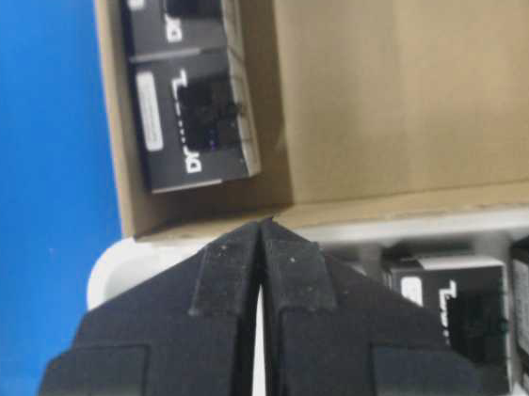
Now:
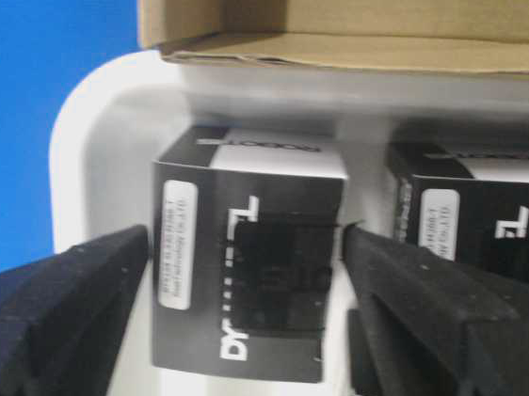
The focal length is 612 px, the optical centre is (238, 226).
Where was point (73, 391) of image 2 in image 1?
on the gripper
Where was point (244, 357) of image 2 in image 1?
out of view
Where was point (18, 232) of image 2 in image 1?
hidden
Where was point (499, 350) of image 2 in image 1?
on the gripper
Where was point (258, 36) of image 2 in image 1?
[193, 219]
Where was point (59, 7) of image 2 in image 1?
[85, 216]
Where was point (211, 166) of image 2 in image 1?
hidden
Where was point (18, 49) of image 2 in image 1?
[64, 241]
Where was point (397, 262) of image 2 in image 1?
on the gripper
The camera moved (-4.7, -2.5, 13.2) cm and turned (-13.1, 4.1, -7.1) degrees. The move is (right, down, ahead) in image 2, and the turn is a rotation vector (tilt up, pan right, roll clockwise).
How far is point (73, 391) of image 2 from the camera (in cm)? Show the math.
Match in image 1: it moves with the camera, so can't triangulate
Depth by eye ≈ 11.8 cm
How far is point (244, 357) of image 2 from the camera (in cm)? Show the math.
Match in image 1: out of view, so can't triangulate
Depth by eye ≈ 16.3 cm
